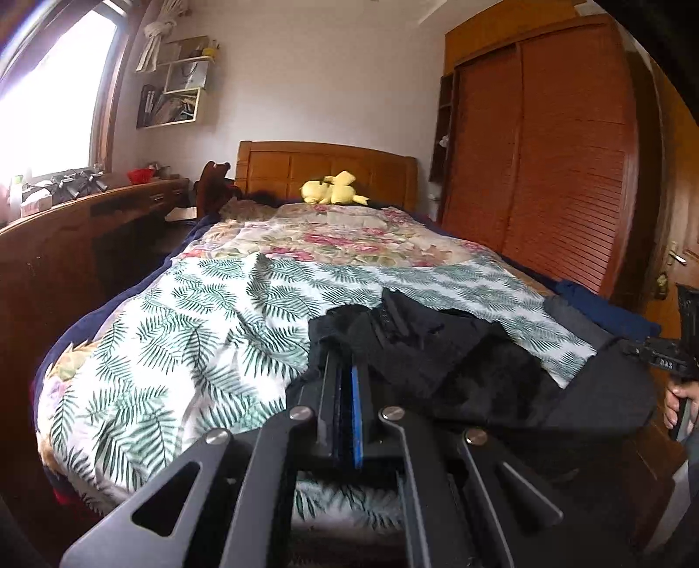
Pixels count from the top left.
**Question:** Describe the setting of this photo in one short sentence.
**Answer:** It is a bedroom with a large bed and wooden furniture.

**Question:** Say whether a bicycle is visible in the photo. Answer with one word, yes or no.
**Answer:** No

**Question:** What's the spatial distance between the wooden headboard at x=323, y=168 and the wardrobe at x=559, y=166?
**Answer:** about 1.63 metres

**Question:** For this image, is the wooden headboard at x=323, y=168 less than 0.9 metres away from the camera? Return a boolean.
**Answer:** false

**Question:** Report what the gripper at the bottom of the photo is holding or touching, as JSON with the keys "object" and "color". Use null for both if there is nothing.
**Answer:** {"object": "cloth", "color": "black"}

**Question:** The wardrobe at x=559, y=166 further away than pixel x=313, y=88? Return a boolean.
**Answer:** false

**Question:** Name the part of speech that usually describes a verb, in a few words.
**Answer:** An adverb

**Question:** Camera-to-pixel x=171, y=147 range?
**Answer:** about 1.63 metres

